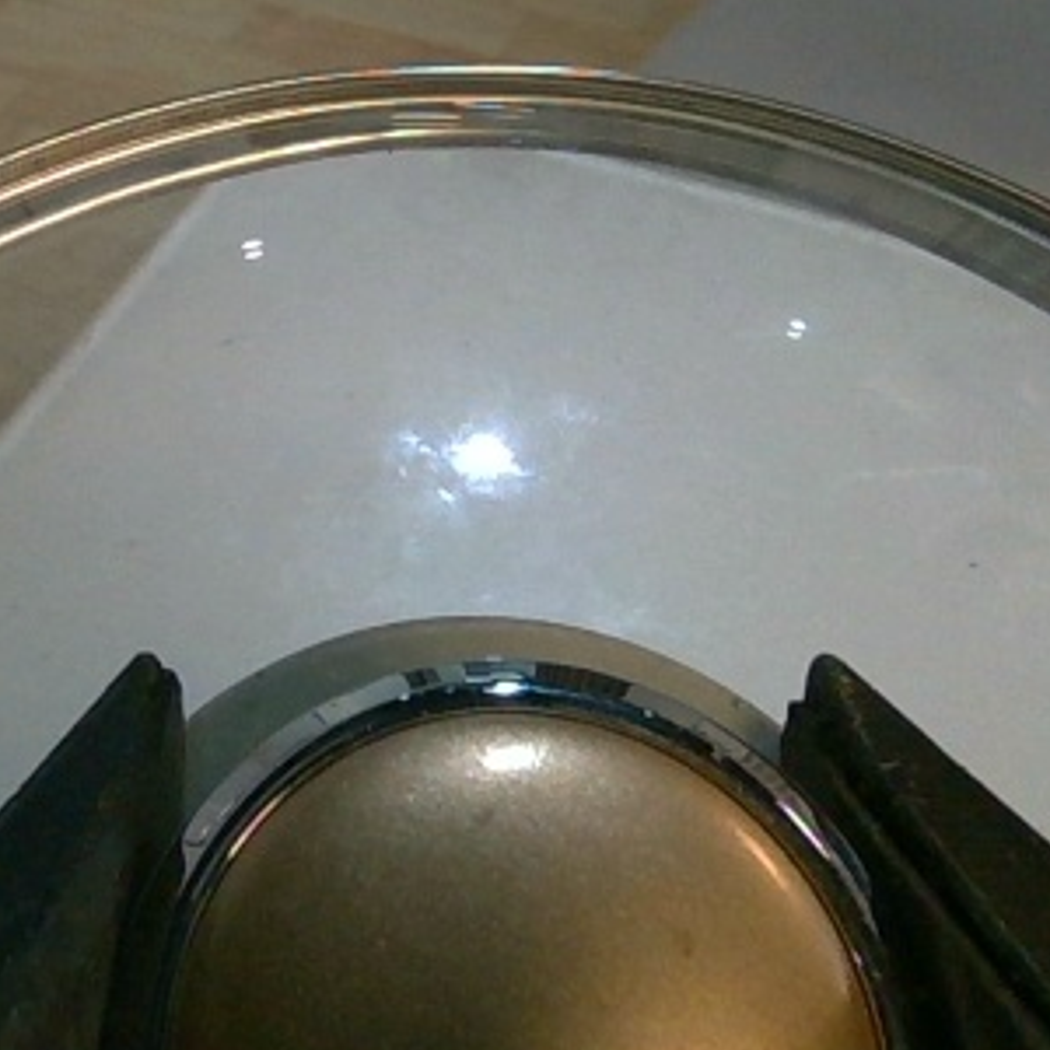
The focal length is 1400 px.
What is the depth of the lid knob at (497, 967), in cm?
7.6
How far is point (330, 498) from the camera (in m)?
0.187
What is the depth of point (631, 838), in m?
0.079
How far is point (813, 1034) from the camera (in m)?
0.074
